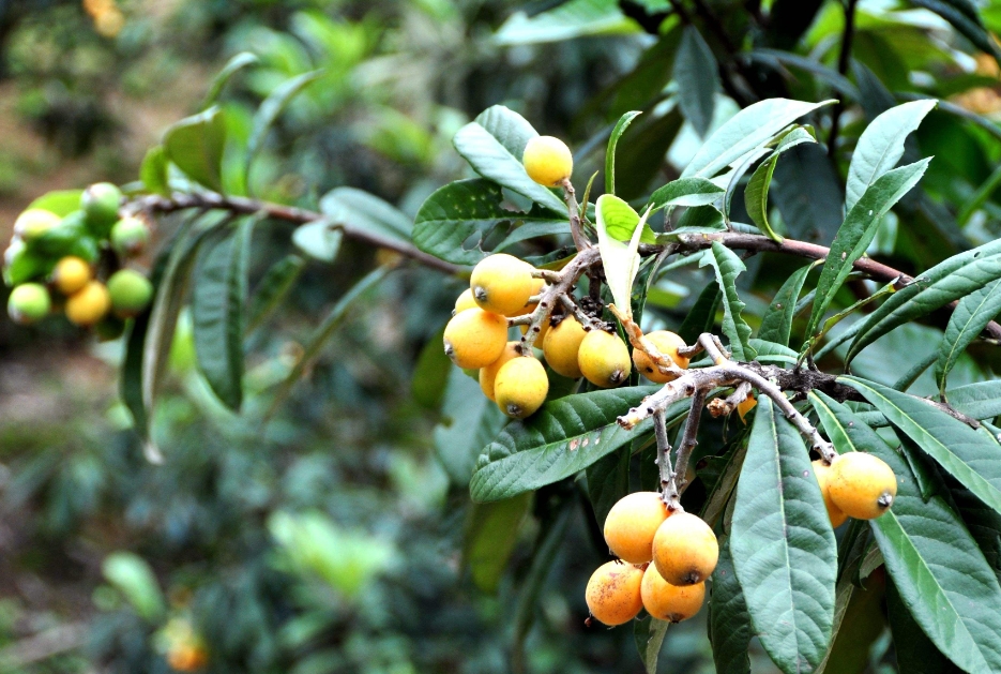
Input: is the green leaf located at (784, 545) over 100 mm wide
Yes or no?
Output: no
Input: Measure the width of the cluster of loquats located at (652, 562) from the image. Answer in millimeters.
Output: I'd estimate 68 mm.
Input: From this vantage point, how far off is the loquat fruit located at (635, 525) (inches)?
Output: About 25.8 in.
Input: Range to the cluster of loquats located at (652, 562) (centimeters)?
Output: About 67.6 cm from the camera.
